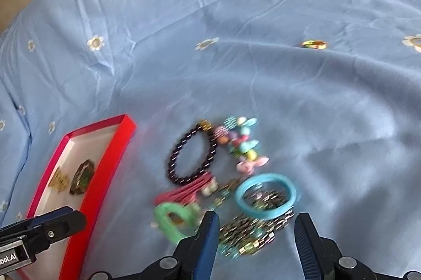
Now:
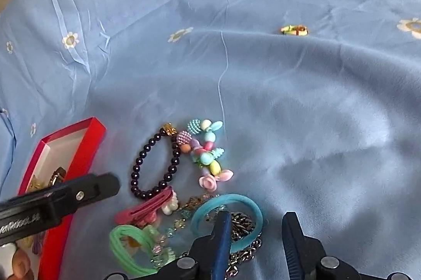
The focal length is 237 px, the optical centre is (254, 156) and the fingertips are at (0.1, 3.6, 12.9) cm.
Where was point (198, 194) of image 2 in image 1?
[236, 176]
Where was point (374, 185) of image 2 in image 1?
[383, 166]
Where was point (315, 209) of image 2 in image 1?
[337, 185]
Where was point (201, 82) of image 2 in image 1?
[233, 85]
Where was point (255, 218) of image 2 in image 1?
[288, 193]
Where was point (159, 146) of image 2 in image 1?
[195, 139]
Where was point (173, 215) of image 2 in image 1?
[213, 195]
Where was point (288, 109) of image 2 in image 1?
[312, 109]
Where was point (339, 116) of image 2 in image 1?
[354, 114]
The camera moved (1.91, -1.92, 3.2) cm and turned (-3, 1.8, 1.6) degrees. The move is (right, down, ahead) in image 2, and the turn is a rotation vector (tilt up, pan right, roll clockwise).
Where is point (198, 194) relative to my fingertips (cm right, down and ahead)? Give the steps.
Match in image 1: (236, 176)
Lens distortion: small
Corrected for the turn = (236, 176) rotated by (3, -1.8, -1.6) degrees = (229, 164)
Shift in x = 229 - 198 = 31 px
Pixels from centre = 229 - 254 = -25 px
Depth = (focal length * move right - pixels from centre * move ahead) / shift = (237 * 1.91 - (-25) * 3.2) / 31 = (452.67 - (-80)) / 31 = 532.67 / 31 = 17.2 cm
Right of the camera = (x - centre x) * depth / focal length = (198 - 254) * 17.2 / 237 = -4.1 cm
Down from the camera = (y - centre y) * depth / focal length = (194 - 156) * 17.2 / 237 = 2.8 cm
Offset = (right, down, depth) - fingertips = (-4.1, 2.8, 17.2) - (0.1, 3.6, 12.9) = (-4.2, -0.8, 4.3) cm
Between the fingers? no
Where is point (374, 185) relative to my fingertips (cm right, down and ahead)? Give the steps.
Match in image 1: (383, 166)
Lens distortion: large, but it mostly cancels out here
Corrected for the turn = (383, 166) rotated by (3, -1.8, -1.6) degrees = (374, 150)
Shift in y = 150 - 185 = -35 px
Pixels from centre = 150 - 156 = -6 px
Depth = (focal length * move down - pixels from centre * move ahead) / shift = (237 * (-1.92) - (-6) * 3.2) / (-35) = (-455.04 - (-19.2)) / (-35) = -435.84 / (-35) = 12.5 cm
Right of the camera ≈ 6.9 cm
Down from the camera ≈ 1.7 cm
Offset = (right, down, depth) - fingertips = (6.9, 1.7, 12.5) - (0.1, 3.6, 12.9) = (6.8, -1.9, -0.4) cm
Between the fingers? no
